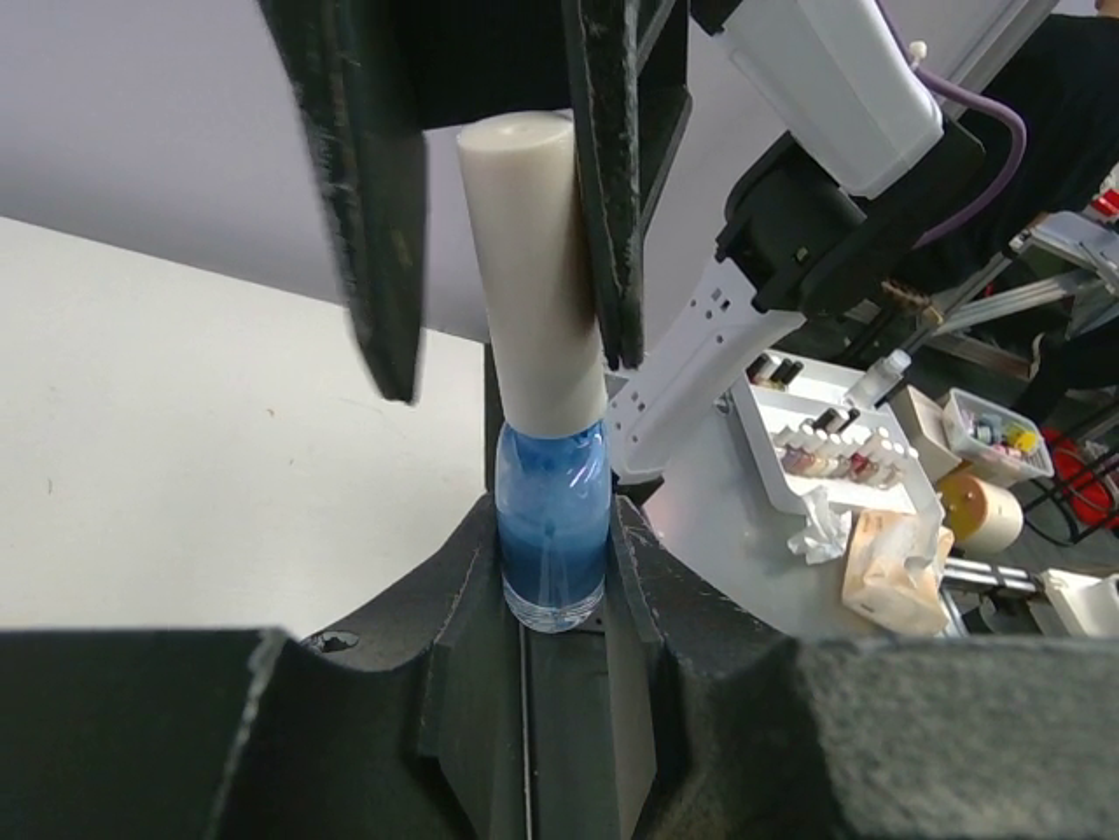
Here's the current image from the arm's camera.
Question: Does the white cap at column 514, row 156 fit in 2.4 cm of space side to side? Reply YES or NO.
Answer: YES

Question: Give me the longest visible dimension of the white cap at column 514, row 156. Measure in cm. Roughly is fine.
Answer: 5 cm

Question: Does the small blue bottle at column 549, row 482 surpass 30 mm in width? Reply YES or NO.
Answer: NO

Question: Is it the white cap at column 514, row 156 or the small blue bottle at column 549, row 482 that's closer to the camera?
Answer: the white cap

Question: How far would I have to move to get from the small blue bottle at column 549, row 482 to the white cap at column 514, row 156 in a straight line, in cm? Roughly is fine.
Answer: 5 cm

